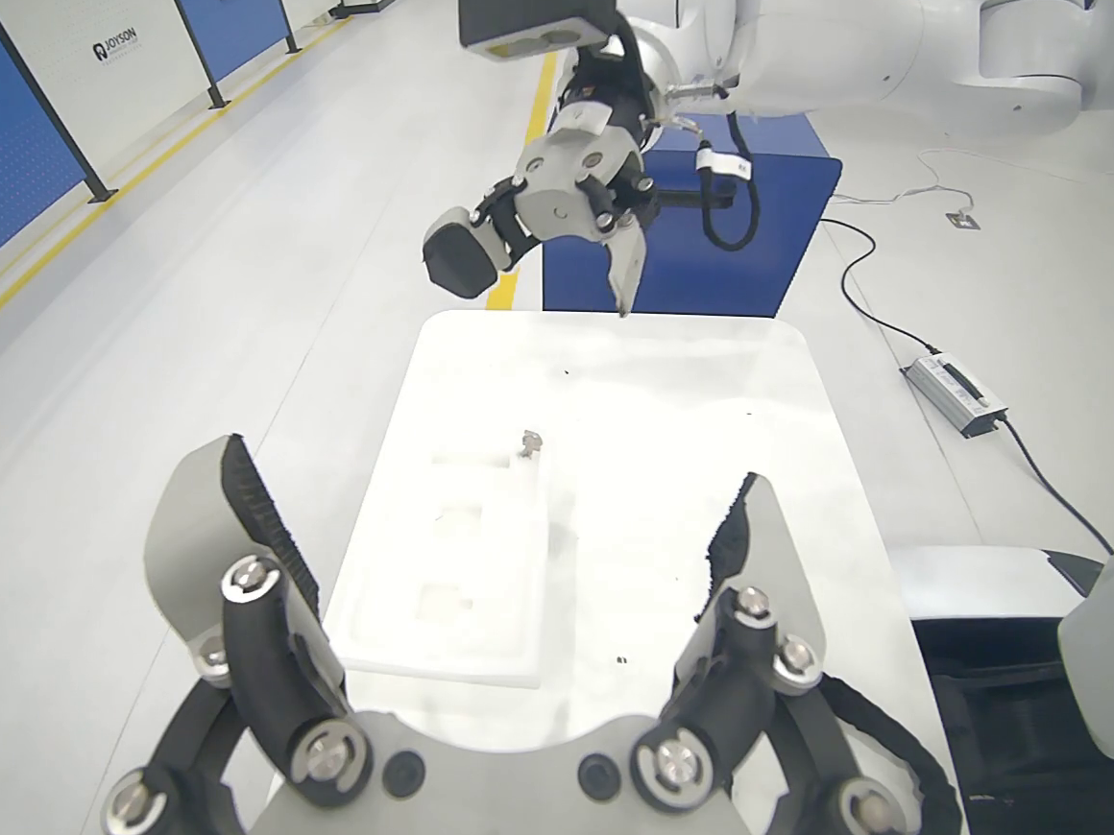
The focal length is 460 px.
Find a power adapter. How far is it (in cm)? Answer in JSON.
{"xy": [938, 375], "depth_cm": 130.4}
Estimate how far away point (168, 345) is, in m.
1.720
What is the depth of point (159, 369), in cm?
163.8
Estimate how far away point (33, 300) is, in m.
2.012
